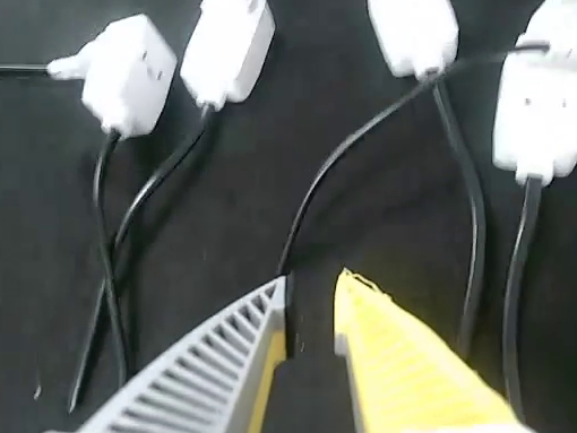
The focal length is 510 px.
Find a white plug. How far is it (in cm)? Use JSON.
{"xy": [126, 66], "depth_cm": 20.7}
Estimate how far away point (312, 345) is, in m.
0.172
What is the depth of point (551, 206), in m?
0.185
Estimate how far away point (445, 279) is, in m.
0.177
